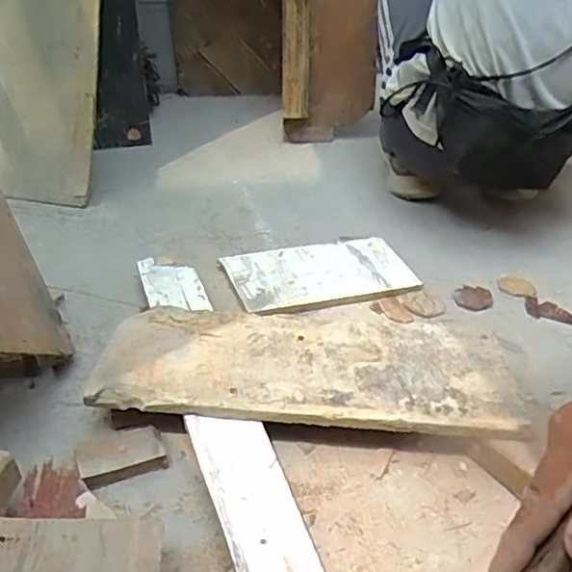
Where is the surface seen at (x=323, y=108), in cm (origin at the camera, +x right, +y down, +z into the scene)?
(8.2, -39.4, 135.6)

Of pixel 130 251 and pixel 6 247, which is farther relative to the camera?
pixel 130 251

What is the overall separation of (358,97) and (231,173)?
0.394 metres

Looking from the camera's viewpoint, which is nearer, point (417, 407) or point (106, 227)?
point (417, 407)

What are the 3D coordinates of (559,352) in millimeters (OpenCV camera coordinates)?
(361, 88, 807)

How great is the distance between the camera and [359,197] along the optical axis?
116.4cm

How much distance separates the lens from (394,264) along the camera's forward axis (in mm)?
946

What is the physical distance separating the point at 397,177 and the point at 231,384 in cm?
64.7

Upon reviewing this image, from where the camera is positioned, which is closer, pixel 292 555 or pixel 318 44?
pixel 292 555

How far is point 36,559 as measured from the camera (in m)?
0.490

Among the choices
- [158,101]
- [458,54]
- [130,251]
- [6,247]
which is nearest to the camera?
[6,247]

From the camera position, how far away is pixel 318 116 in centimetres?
135.0

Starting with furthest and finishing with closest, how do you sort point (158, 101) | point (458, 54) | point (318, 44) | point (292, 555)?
point (158, 101) → point (318, 44) → point (458, 54) → point (292, 555)

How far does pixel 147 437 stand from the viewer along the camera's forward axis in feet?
2.124

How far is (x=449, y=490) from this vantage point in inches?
24.78

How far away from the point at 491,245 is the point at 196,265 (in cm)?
48.9

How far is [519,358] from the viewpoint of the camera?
31.40 inches

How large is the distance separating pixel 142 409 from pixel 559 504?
0.444 m

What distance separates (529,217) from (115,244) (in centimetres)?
70.9

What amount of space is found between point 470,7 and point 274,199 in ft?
1.523

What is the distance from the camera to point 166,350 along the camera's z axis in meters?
0.703

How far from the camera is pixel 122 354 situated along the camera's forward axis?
2.261ft

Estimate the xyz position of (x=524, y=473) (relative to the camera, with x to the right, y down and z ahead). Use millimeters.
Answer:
(240, 189, 616)
